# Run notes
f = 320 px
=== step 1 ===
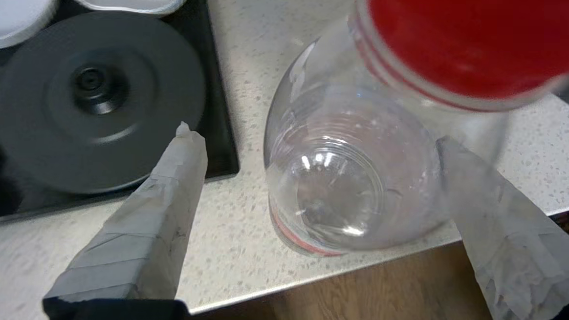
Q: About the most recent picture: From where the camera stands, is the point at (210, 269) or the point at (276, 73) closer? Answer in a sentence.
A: From the camera's viewpoint, the closer of the point at (210, 269) and the point at (276, 73) is the point at (210, 269).
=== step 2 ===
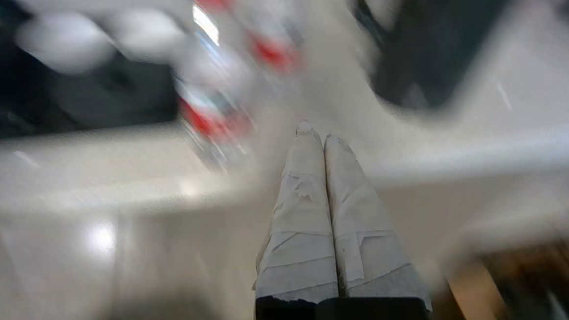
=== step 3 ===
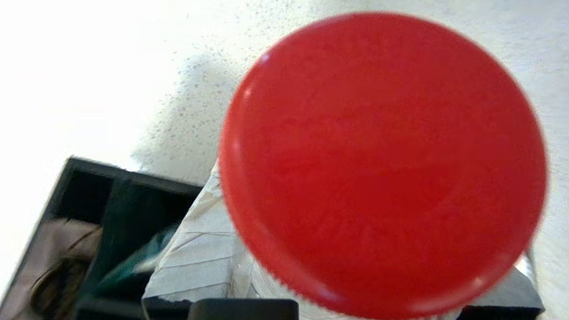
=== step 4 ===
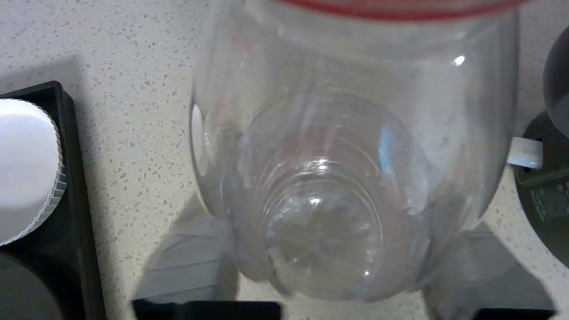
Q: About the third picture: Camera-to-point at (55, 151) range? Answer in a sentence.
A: From the lens, the point at (55, 151) is about 292 mm away.
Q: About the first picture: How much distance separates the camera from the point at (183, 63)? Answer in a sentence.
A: The point at (183, 63) lies at roughly 229 mm from the camera.
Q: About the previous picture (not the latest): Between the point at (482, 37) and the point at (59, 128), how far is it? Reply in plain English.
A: Straight-line distance, the point at (59, 128) to the point at (482, 37): 410 mm.
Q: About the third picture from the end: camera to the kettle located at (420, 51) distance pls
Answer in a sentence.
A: The camera is separated from the kettle located at (420, 51) by 353 mm.
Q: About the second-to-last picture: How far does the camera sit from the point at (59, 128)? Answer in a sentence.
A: The distance from the camera to the point at (59, 128) is 300 mm.
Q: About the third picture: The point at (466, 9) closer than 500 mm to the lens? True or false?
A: True.
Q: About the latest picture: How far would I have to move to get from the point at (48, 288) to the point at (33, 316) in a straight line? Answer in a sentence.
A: The distance of the point at (48, 288) from the point at (33, 316) is about 14 mm.
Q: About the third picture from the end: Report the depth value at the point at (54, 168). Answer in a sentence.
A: The depth of the point at (54, 168) is 328 mm.
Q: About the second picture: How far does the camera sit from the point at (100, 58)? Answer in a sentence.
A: The point at (100, 58) sits 434 mm from the camera.
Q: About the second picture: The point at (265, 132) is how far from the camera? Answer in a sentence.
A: Seen from the camera, the point at (265, 132) lies at a depth of 377 mm.
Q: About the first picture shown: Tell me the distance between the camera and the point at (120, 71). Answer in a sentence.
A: Judging by eye, the point at (120, 71) is 222 mm from the camera.
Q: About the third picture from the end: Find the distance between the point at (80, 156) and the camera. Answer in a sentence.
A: The estimated depth of the point at (80, 156) from the camera is 339 mm.
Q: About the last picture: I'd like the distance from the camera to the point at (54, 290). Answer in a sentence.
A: Judging by eye, the point at (54, 290) is 175 mm from the camera.
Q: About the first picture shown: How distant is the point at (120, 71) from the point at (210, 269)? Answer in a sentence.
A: The distance of the point at (210, 269) from the point at (120, 71) is about 149 mm.
